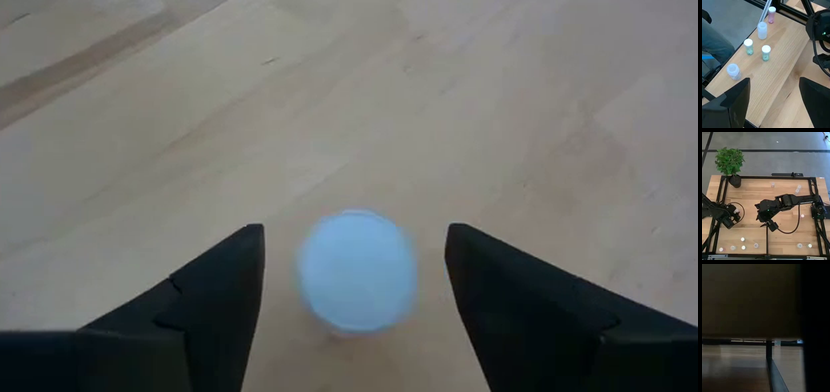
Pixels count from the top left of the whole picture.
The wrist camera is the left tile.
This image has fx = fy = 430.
From the wrist camera view, how far is the bottle seen at <358, 270> from the fingertips?
15 millimetres
